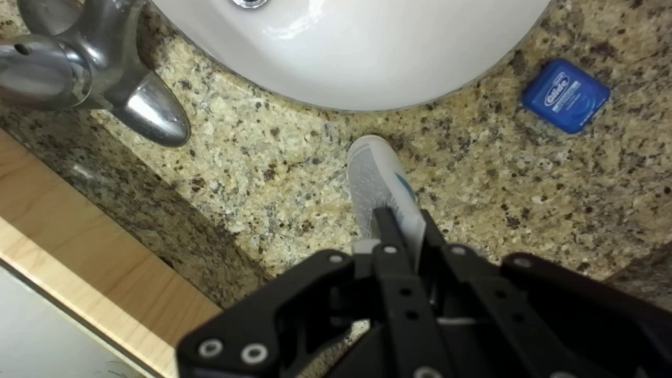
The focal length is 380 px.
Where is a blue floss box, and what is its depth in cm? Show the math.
Pixel: (566, 95)
Edge pixels: (536, 77), (594, 114)
Span in pixels = sqrt((594 - 536)**2 + (114 - 77)**2) = 69 px
Actual span ~ 5.0 cm
Depth = focal length * actual span / span in pixels = 380 * 5.0 / 69 = 27.5 cm
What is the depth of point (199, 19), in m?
0.305
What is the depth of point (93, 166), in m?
0.303
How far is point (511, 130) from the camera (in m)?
0.315
